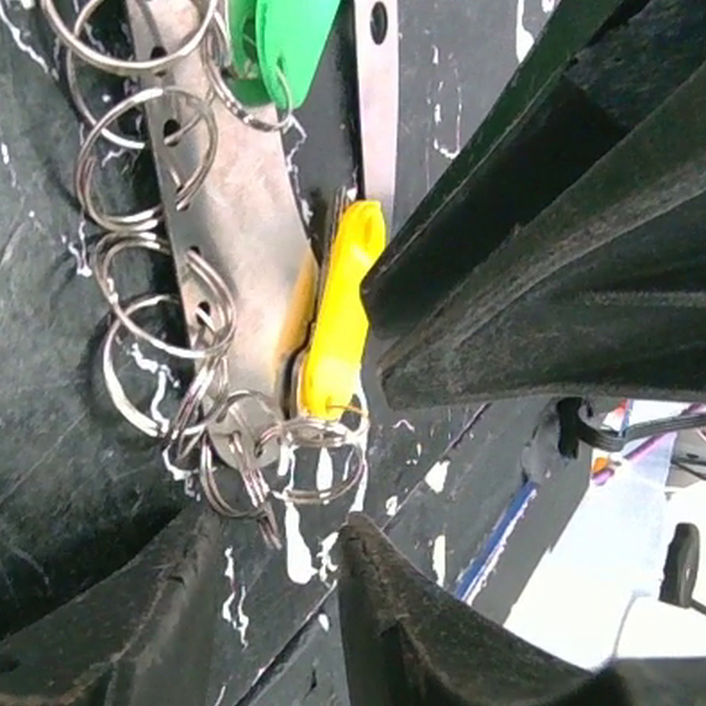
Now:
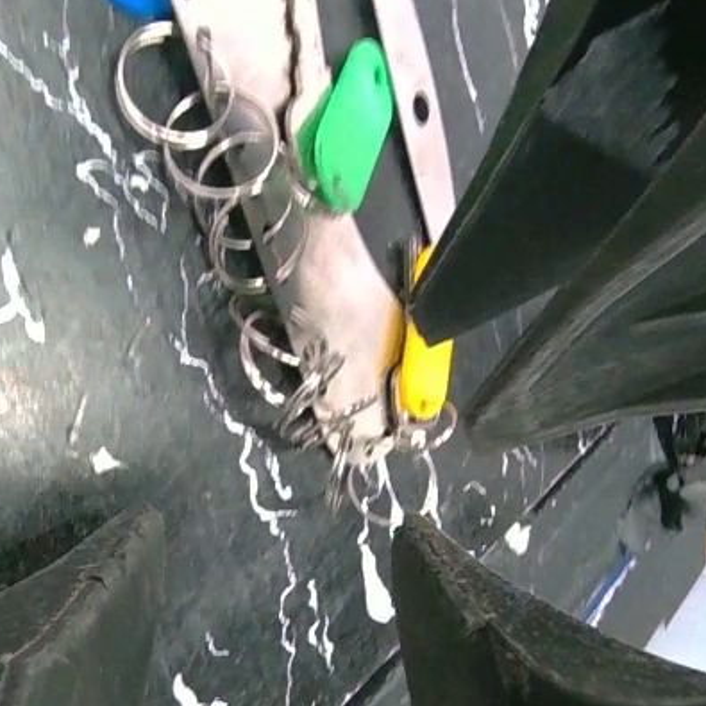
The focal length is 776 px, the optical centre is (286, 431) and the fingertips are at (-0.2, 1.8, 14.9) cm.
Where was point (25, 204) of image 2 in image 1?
out of view
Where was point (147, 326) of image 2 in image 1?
[30, 221]
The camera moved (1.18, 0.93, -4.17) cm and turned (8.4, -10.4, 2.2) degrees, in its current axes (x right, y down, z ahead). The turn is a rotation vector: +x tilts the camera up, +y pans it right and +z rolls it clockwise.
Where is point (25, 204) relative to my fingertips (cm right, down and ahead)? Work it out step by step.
In image 1: out of view, so can't triangulate
Depth ≈ 13.5 cm
Right of the camera = (x − centre x) × depth ÷ focal length = (25 − 286) × 13.5 ÷ 776 = -4.5 cm
Down from the camera = (y − centre y) × depth ÷ focal length = (204 − 431) × 13.5 ÷ 776 = -3.9 cm
From the fingertips = (right, down, depth) − fingertips = (-4.5, -3.9, 13.5) − (-0.2, 1.8, 14.9) = (-4.3, -5.7, -1.4) cm
Is that point where the fingertips would close? no
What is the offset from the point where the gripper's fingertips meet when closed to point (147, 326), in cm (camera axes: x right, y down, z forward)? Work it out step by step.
In image 1: (30, 221)
Lens distortion: small
With the camera's turn undone = (30, 221) rotated by (-8.4, 10.4, -2.2) degrees = (179, 352)
Shift in x = 179 − 147 = 32 px
Pixels from centre = 179 − 286 = -107 px
Depth = (focal length × move right − pixels from centre × move ahead) ÷ shift = (776 × 1.18 − (-107) × (-4.17)) ÷ 32 = (915.68 − 446.19) ÷ 32 = 469.49 ÷ 32 = 14.7 cm
Right of the camera = (x − centre x) × depth ÷ focal length = (147 − 286) × 14.7 ÷ 776 = -2.6 cm
Down from the camera = (y − centre y) × depth ÷ focal length = (326 − 431) × 14.7 ÷ 776 = -2.0 cm
From the fingertips = (right, down, depth) − fingertips = (-2.6, -2.0, 14.7) − (-0.2, 1.8, 14.9) = (-2.4, -3.8, -0.2) cm
Is that point where the fingertips would close? no
